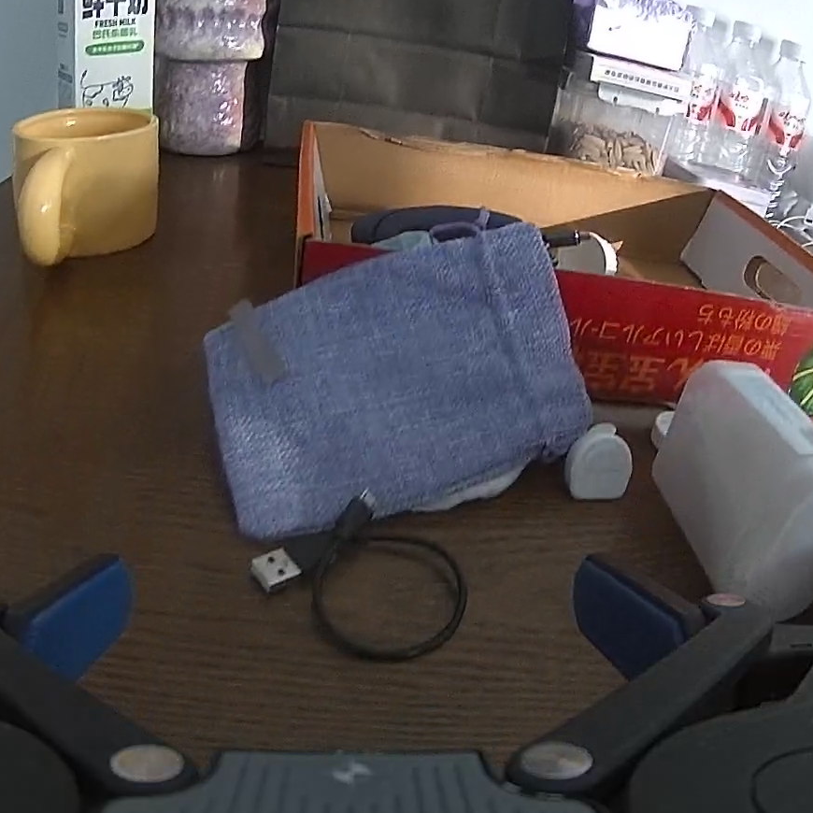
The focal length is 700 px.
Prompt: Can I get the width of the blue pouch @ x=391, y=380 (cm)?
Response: 9.8 cm

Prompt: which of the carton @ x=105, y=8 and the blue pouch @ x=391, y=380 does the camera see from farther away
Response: the carton

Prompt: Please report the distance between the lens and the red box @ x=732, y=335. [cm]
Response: 29.8 cm

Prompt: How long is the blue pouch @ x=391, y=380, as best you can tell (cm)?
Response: 14.2 cm

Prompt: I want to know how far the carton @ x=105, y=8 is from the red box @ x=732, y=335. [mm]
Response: 510 mm

